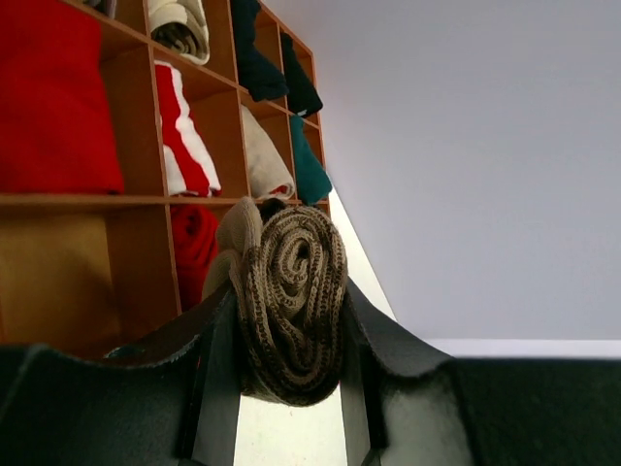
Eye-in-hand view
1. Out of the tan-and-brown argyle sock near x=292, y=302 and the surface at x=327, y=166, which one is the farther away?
surface at x=327, y=166
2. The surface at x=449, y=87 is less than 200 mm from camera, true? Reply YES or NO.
NO
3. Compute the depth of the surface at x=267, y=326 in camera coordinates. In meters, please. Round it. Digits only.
0.12
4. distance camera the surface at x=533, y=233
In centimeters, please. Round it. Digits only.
61
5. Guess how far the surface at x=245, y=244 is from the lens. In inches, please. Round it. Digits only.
5
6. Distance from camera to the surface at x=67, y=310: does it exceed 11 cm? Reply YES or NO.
YES
